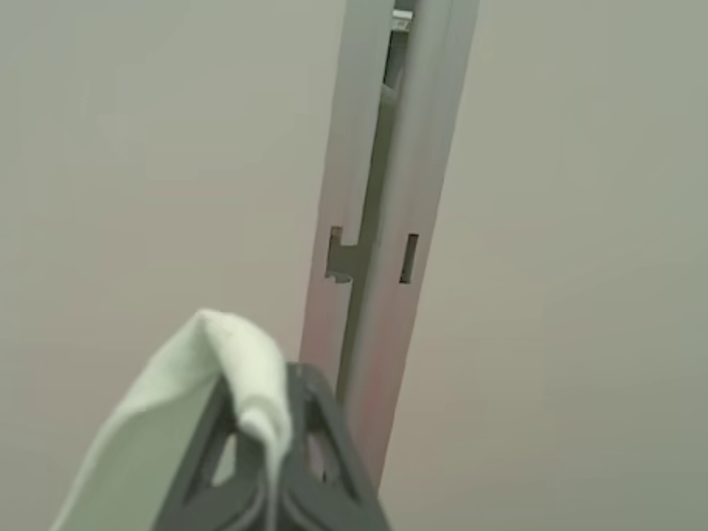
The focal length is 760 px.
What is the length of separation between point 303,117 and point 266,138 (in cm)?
2.6

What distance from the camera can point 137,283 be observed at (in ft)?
1.49

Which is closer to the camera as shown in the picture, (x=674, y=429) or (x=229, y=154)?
(x=229, y=154)

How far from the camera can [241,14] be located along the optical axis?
17.24 inches

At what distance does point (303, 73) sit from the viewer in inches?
18.08

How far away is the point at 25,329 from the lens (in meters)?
0.44

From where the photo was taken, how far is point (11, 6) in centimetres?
39.4

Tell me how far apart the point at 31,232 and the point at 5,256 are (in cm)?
2.2

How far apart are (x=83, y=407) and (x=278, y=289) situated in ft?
0.48

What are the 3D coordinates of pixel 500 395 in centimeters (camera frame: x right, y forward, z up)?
(10.8, 57.3, -9.7)

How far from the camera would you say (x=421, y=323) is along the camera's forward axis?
0.54 meters

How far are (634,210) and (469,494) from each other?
0.24 m

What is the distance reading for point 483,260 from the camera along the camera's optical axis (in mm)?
539

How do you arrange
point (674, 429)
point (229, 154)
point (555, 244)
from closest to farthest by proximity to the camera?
point (229, 154)
point (555, 244)
point (674, 429)

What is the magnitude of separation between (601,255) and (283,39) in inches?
10.84

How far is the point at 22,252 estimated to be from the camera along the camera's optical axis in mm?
426

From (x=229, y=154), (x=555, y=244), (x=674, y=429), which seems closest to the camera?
(x=229, y=154)

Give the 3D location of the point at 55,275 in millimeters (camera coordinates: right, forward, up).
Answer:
(-179, 436, -5)

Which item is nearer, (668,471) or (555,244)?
(555,244)

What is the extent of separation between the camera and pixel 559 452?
1.989 ft

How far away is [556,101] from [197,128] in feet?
0.77

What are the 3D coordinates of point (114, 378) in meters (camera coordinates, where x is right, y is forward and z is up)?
(-0.153, 0.464, -0.071)
